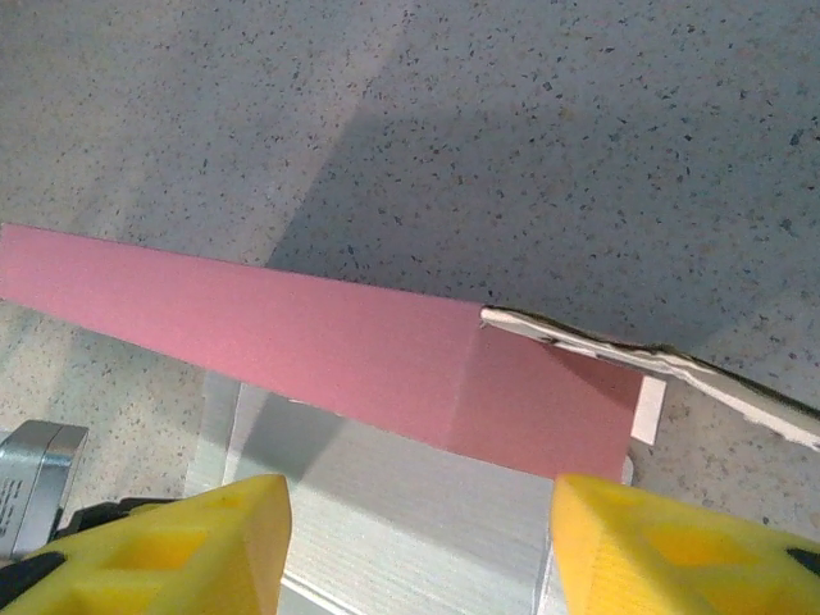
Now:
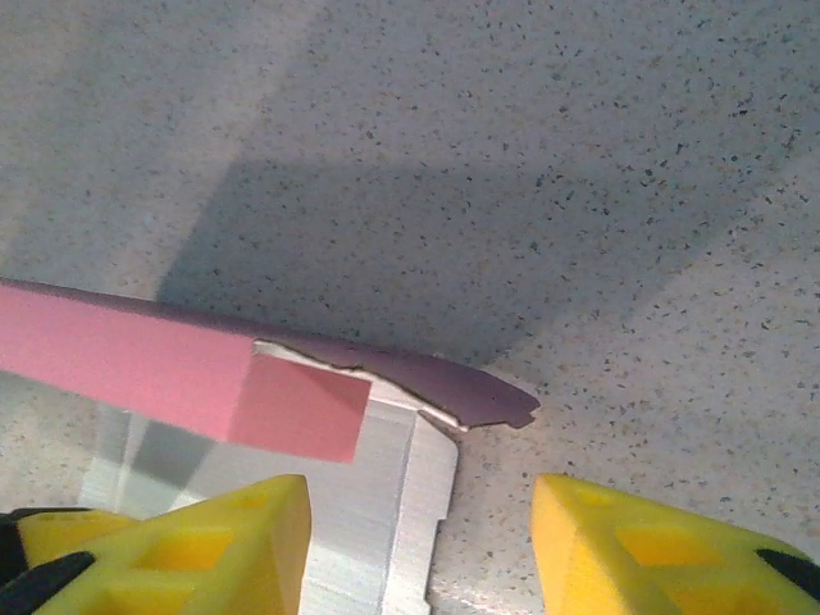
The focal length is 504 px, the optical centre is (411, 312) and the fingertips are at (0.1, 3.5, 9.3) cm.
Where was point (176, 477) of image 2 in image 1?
[291, 469]
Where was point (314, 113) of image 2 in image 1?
[473, 62]
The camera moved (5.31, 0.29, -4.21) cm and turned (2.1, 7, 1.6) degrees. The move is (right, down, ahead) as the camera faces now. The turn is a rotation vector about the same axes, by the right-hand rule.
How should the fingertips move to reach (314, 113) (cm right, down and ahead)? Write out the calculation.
In image 1: (473, 62)
Lens distortion: small
Corrected for the turn = (473, 62) rotated by (-2.1, -7, -1.6) degrees = (404, 85)
Disparity in x = 404 - 314 = 90 px
Pixels from centre = 404 - 411 = -7 px
Depth = (focal length × move right - pixels from centre × move ahead) / disparity = (504 × 5.31 - (-7) × (-4.21)) / 90 = (2676.24 - 29.47) / 90 = 2646.77 / 90 = 29.4 cm
Right of the camera = (x - centre x) × depth / focal length = (314 - 411) × 29.4 / 504 = -5.7 cm
Down from the camera = (y - centre y) × depth / focal length = (113 - 312) × 29.4 / 504 = -11.6 cm
From the fingertips = (right, down, depth) - fingertips = (-5.7, -11.6, 29.4) - (0.1, 3.5, 9.3) = (-5.8, -15.1, 20.1) cm
Is that point where the fingertips would close? no
